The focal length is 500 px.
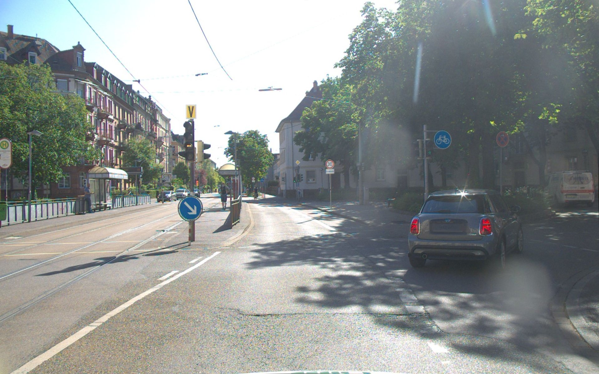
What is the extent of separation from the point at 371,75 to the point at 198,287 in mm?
15086

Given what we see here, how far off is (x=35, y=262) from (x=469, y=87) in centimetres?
1909

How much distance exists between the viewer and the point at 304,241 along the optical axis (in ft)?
47.2

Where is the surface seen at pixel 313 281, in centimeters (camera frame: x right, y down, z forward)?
(14, 151, 821)

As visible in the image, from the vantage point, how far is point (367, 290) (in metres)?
7.50

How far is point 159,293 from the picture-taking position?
7.33 m

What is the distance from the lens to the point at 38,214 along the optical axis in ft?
79.8

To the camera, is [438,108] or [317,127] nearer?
[438,108]

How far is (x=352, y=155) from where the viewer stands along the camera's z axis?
49.3 metres

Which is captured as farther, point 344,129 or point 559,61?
point 344,129

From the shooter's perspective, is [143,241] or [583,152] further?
[583,152]

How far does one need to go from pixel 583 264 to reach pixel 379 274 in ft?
13.1

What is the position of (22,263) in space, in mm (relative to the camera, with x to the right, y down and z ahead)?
(-5953, 1596, 10627)

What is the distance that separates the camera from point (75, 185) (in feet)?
209

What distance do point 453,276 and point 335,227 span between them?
1116 centimetres

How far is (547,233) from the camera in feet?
49.2

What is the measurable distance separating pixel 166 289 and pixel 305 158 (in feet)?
183

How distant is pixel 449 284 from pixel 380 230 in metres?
10.6

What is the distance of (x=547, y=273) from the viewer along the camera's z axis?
8.79m

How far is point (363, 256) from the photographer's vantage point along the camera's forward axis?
11.0 meters

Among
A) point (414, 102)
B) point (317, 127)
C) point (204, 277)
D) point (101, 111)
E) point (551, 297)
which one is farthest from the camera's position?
point (101, 111)

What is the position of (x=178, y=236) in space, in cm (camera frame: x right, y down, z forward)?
(-384, 152, 1534)

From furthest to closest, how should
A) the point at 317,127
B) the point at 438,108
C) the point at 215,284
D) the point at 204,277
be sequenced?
1. the point at 317,127
2. the point at 438,108
3. the point at 204,277
4. the point at 215,284
